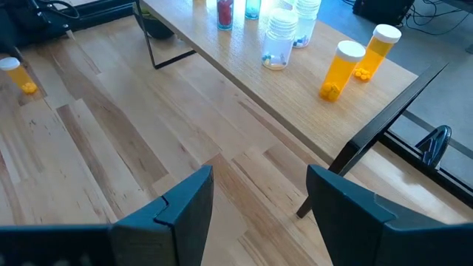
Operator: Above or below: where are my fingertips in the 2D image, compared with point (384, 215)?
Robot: above
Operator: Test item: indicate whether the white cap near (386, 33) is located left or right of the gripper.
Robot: right
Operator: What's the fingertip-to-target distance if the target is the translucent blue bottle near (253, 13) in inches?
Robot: 12.4 in
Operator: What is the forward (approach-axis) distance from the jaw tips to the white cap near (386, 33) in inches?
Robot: 6.8 in
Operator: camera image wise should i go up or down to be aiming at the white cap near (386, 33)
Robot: up
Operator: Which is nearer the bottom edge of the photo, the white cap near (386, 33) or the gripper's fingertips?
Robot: the gripper's fingertips
